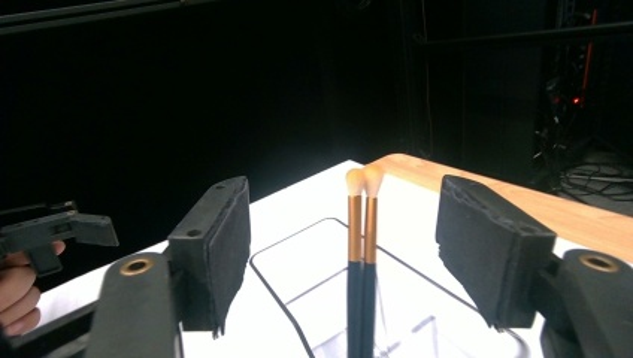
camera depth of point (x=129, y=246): 102.6 centimetres.
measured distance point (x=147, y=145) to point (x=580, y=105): 196.4 centimetres.
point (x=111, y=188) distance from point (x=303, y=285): 88.8 centimetres.
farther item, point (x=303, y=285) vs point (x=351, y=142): Point (x=351, y=142).
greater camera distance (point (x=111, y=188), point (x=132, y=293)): Point (x=111, y=188).
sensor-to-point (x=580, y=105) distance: 161.7 centimetres.
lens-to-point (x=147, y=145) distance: 98.0 centimetres.
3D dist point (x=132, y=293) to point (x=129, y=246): 113.3 centimetres.
